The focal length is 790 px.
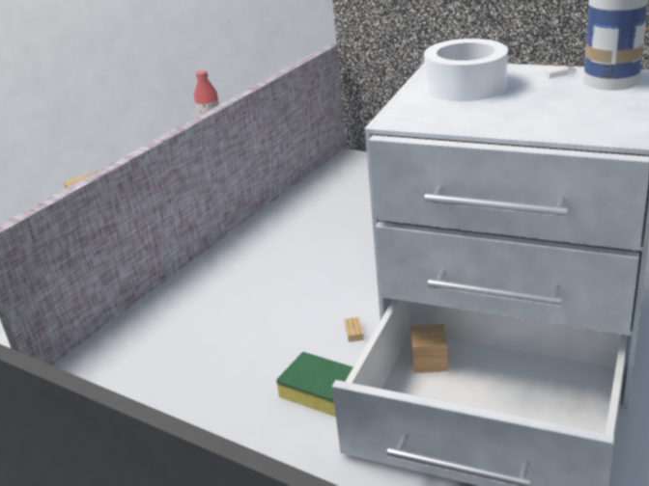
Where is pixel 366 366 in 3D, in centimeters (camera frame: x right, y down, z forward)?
(5.4, 15.8, 99.8)

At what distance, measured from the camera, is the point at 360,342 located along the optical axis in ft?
3.854

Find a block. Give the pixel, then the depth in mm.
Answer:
(429, 348), 1066 mm

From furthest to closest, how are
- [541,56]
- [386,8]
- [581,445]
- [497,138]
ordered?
[386,8] > [541,56] > [497,138] > [581,445]

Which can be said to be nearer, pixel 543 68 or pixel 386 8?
pixel 543 68

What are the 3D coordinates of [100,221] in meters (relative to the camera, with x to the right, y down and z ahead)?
(-0.346, -0.034, 1.227)

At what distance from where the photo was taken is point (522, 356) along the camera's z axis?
3.597ft

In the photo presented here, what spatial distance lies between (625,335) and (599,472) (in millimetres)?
215

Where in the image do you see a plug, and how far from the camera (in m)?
[559, 71], 1.024 m

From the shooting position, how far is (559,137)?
0.867 metres

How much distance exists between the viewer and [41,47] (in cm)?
269.2

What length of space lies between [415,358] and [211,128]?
1.915 ft

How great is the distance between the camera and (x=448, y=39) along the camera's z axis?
1.562 metres

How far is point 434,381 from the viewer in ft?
3.513

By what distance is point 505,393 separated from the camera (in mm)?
1035

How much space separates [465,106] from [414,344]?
1.075 feet

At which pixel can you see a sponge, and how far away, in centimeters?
(312,382), 106.0 centimeters

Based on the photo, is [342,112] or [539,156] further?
[342,112]

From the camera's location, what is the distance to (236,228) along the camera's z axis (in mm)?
1518

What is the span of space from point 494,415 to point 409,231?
0.824ft
